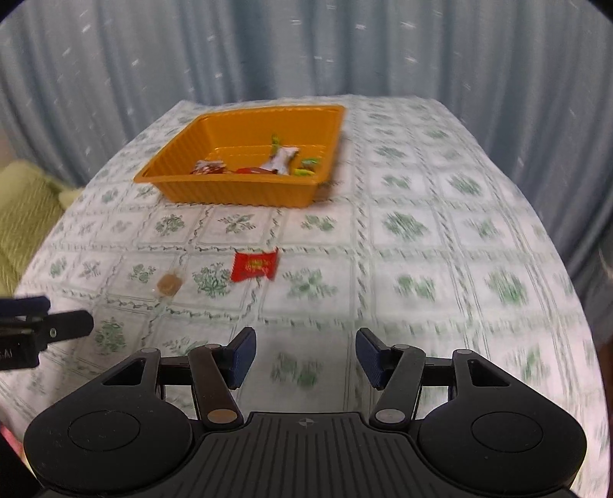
Question: What is the depth value of the point at (376, 238) in cm?
Answer: 30.4 cm

Question: What depth would a depth sensor at the camera report for the red packet at (255, 265) in cm?
Answer: 28.1 cm

Question: From where this photo was taken, how far away is the point at (307, 312) in cm?
Answer: 25.2 cm

Question: Is the point at (295, 120) in front of the point at (449, 119), as seen from the camera? (Y/N)
Answer: Y

Question: Compute the depth of the point at (337, 134) in camera coordinates. Use cm.
Answer: 34.2 cm

